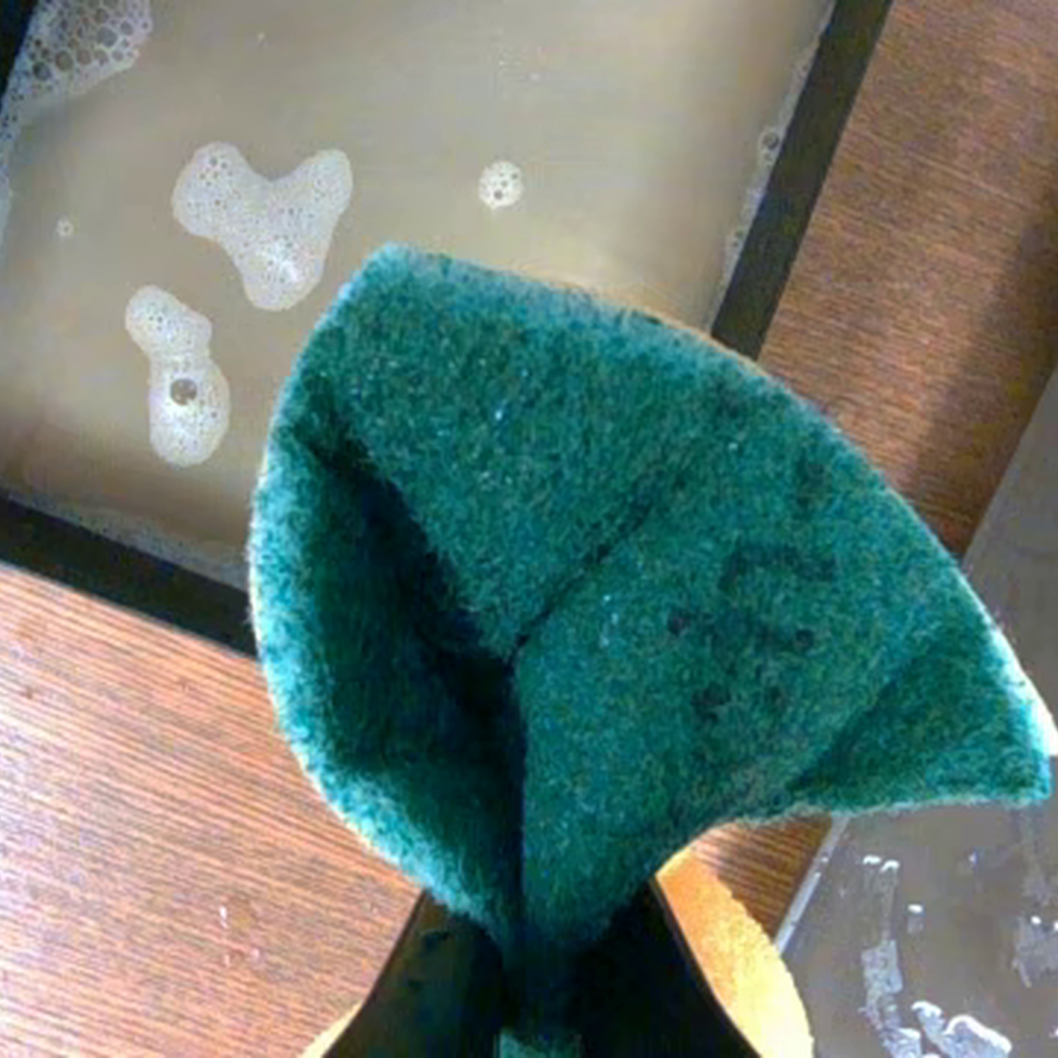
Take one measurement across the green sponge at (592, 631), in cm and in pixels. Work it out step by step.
True size ≈ 4.9 cm
Endpoints: (365, 835), (822, 425)
Size in pixels = sqrt((822 - 365)^2 + (835 - 425)^2) = 614 px
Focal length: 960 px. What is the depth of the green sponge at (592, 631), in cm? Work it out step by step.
Depth = focal length * true size / size in pixels = 960 * 4.9 / 614 = 7.7 cm
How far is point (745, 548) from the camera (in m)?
0.076
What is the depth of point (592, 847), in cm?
7.7
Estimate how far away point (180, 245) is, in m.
0.226
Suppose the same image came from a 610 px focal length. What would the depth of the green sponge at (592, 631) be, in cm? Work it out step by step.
Depth = focal length * true size / size in pixels = 610 * 4.9 / 614 = 4.9 cm
